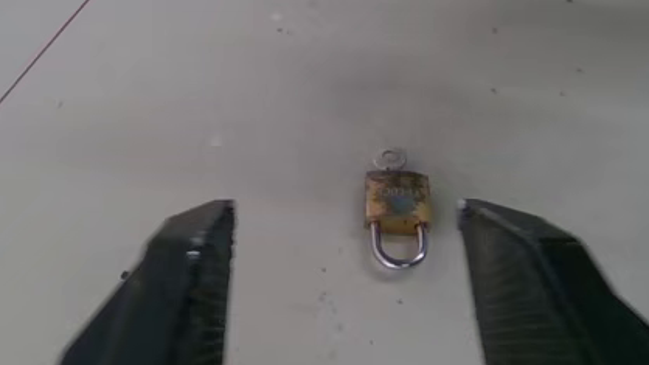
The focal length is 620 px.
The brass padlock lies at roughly 8.8 inches from the camera.
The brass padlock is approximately 0.9 inches in width.
